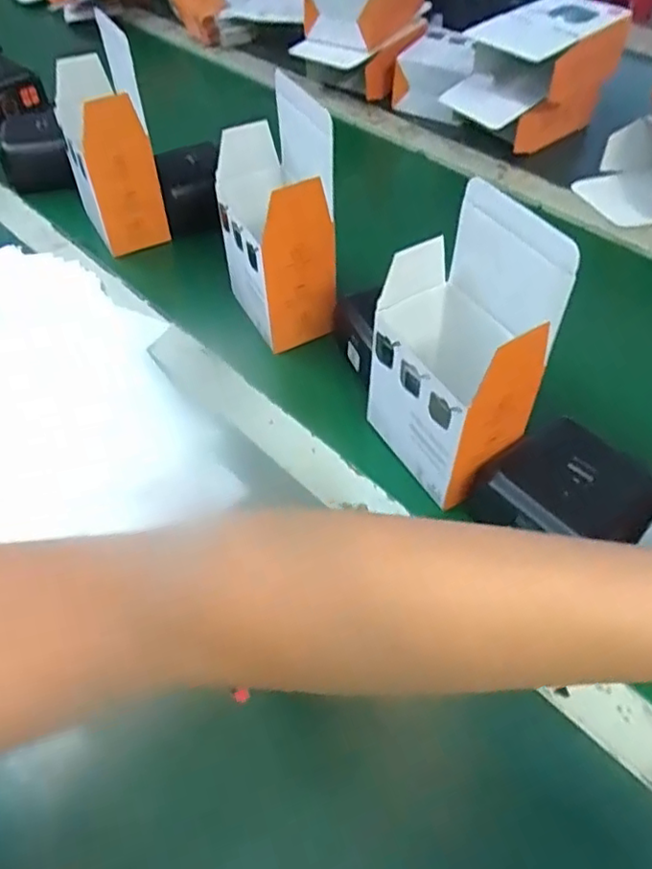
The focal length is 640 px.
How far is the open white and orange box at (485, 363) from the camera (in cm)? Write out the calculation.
Edges: (506, 194), (412, 477)
Real size ~ 19.2 cm
Size in the image = sqrt((506 - 412)**2 + (477 - 194)**2) = 298 px
Depth = focal length * real size / size in the image = 640 * 19.2 / 298 = 41.2 cm
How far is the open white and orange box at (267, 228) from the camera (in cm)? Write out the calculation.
Edges: (277, 68), (283, 353)
Real size ~ 23.0 cm
Size in the image = sqrt((283 - 277)**2 + (353 - 68)**2) = 285 px
Depth = focal length * real size / size in the image = 640 * 23.0 / 285 = 51.6 cm
